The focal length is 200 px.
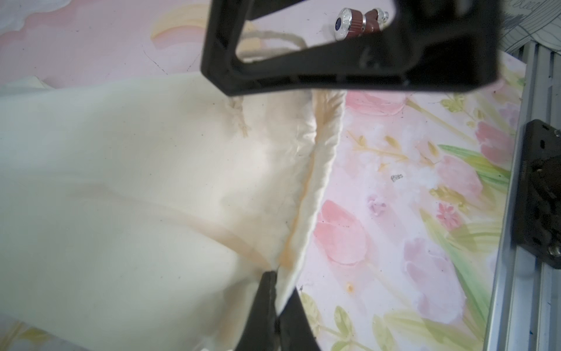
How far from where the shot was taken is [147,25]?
28.0 centimetres

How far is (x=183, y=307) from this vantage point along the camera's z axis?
0.090 meters

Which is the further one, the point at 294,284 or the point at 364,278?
the point at 364,278

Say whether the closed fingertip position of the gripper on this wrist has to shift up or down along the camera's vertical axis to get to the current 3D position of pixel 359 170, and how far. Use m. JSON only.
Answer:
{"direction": "up", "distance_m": 0.051}

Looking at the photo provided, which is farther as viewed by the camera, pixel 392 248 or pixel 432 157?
pixel 432 157

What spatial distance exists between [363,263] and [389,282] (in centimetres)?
3.1

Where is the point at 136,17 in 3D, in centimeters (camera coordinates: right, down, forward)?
(-20.3, -20.6, 28.2)

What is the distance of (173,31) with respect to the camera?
0.927ft

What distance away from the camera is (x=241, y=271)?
3.80 inches

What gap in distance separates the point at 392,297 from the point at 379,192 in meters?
0.102

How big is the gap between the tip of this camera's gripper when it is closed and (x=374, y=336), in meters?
0.158

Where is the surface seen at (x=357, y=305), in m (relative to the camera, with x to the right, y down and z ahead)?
(0.078, 0.122, 0.191)

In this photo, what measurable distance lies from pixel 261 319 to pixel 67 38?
15.28 inches

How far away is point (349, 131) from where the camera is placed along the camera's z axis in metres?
0.260

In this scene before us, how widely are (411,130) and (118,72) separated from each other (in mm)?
394

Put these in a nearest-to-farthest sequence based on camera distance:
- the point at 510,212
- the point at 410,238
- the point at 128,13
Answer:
1. the point at 410,238
2. the point at 510,212
3. the point at 128,13

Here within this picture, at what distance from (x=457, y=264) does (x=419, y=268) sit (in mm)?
46

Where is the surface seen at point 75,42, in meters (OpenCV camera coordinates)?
(-0.261, -0.156, 0.254)

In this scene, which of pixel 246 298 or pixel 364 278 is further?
pixel 364 278

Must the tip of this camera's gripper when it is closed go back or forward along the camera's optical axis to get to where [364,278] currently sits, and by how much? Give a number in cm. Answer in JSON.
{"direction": "forward", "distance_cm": 10.5}

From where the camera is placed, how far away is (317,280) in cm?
19.4

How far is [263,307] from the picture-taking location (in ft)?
0.232

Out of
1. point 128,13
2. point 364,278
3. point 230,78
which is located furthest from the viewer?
point 128,13

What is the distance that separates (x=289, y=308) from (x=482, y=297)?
26.7 cm

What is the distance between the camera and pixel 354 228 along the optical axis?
21.7 cm

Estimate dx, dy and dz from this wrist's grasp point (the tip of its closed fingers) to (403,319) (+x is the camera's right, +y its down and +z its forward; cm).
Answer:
(12.3, 8.6, 9.6)

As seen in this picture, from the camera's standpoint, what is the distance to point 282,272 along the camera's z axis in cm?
8.4
